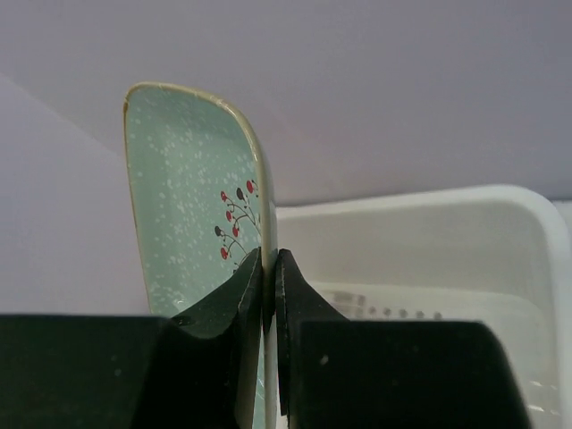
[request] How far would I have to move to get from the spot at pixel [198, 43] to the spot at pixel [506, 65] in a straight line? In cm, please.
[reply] approx. 27.6 cm
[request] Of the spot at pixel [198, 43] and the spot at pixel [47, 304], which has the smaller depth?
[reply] the spot at pixel [198, 43]
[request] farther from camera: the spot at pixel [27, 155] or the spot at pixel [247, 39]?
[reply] the spot at pixel [27, 155]
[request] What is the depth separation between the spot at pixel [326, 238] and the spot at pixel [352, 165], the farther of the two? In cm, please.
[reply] approx. 10.8 cm
